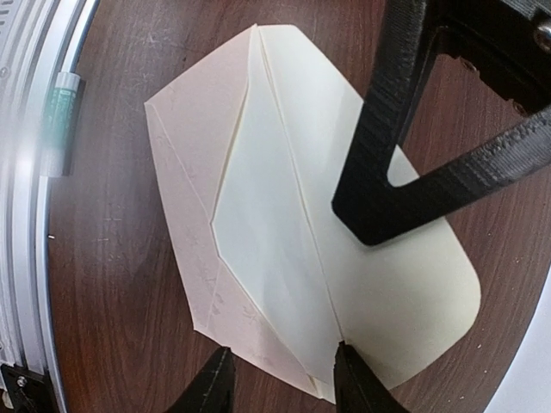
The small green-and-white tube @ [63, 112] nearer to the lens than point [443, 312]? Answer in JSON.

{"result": false}

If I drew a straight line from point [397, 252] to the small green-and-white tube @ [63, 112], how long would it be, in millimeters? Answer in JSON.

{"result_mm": 236}

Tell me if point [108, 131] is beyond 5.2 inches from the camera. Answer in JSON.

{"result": true}

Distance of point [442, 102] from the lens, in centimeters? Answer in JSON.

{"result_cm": 25.5}

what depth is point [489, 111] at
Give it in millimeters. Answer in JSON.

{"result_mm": 271}

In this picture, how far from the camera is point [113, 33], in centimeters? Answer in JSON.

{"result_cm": 18.4}

